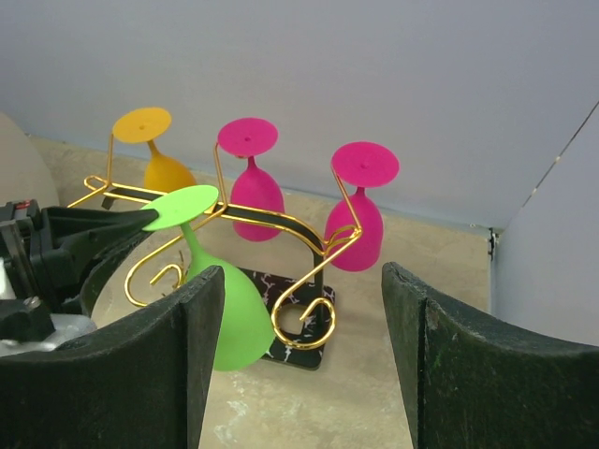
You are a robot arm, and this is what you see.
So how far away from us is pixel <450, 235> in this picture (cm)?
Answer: around 71.2 cm
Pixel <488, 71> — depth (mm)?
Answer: around 511 mm
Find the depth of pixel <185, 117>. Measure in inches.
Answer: around 28.9 in
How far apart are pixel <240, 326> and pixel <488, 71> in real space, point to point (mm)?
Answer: around 476 mm
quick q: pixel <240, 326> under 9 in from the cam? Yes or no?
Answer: no
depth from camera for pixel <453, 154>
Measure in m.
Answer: around 0.632 m
